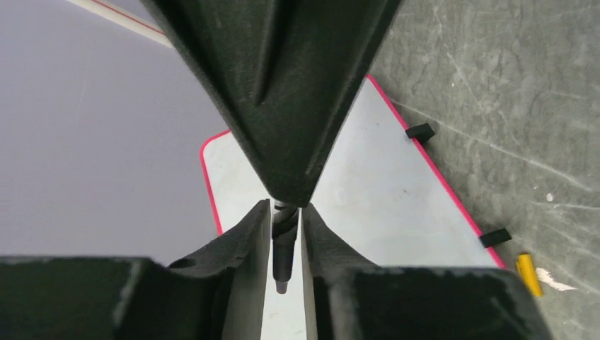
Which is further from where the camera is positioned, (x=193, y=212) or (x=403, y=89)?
(x=193, y=212)

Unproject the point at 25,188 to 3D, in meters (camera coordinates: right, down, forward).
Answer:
(-0.400, 0.025, 0.441)

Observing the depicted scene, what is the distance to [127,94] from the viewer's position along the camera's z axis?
0.524m

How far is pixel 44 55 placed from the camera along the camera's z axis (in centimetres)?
43.5

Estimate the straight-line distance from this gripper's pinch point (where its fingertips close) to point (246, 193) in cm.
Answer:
26.5

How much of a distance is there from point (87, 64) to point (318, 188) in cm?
41.3

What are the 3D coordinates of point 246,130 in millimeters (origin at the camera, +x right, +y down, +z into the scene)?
(-15, -12, 86)

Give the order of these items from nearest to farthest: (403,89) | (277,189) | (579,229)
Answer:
(277,189) < (579,229) < (403,89)

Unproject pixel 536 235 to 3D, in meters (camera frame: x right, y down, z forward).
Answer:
(0.250, 0.067, 0.318)

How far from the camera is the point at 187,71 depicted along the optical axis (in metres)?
0.598

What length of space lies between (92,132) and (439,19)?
555mm

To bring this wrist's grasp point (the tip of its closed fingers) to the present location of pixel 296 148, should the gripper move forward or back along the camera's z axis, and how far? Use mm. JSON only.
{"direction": "back", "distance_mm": 63}

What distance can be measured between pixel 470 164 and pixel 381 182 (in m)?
0.110

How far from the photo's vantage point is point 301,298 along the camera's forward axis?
0.336 metres

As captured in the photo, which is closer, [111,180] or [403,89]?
[403,89]

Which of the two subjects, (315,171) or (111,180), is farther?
(111,180)

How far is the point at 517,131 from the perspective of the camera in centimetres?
34.2

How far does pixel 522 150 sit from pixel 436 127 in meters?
0.101

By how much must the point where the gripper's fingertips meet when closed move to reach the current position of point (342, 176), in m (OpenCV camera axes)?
(0.061, -0.011, 0.240)

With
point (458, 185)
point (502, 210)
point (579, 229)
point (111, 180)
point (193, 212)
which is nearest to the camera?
point (579, 229)

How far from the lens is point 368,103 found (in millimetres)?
429

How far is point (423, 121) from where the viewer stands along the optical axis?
416mm

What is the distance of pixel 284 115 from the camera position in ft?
0.266

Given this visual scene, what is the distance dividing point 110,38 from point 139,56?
1.93 inches

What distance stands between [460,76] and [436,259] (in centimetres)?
23.5

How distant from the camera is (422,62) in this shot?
427mm

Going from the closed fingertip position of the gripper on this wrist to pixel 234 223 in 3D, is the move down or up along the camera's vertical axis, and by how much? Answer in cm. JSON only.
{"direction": "down", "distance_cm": 4.8}
